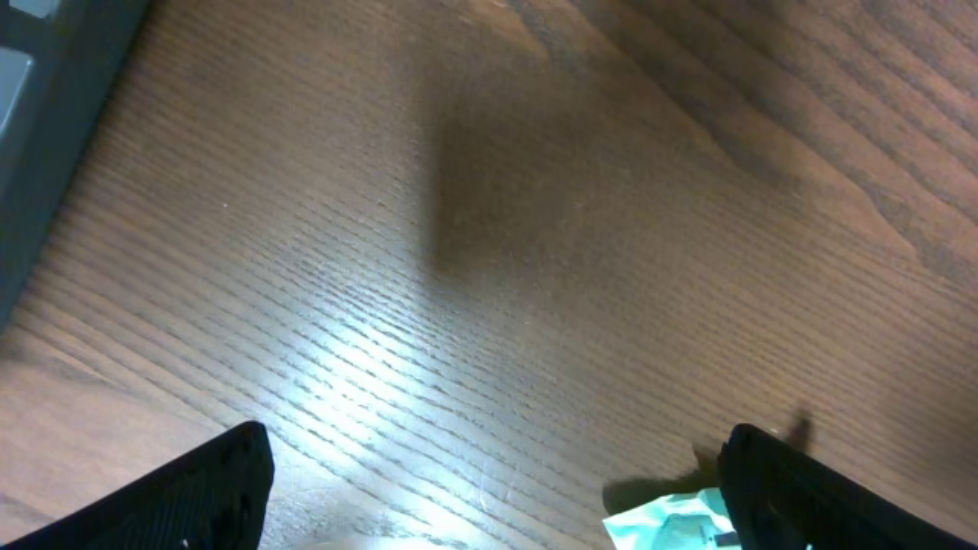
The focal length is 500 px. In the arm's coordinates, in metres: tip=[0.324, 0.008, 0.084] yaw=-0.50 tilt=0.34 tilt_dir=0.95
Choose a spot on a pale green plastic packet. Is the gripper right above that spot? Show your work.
Pale green plastic packet: pixel (680, 521)
Spot straight below the gripper: (479, 335)
Error right in the image ≈ 0.080 m
Error up in the image ≈ -0.073 m
Image right, in the arm's axes = (cos(yaw), sin(yaw)) = (cos(-0.50), sin(-0.50)) = (0.878, -0.479)
Image up, in the arm's axes = (-sin(yaw), cos(yaw)) = (0.479, 0.878)
Move = error right × image right + error up × image up = 0.080 × (0.878, -0.479) + (-0.073) × (0.479, 0.878) = (0.035, -0.102) m
Goal = tip + move = (0.324, 0.008) + (0.035, -0.102) = (0.359, -0.094) m
Distance to move = √(0.035² + (-0.102)²) = 0.108 m
Lined up (within 0.02 m)? 0.108 ≥ 0.02, so no
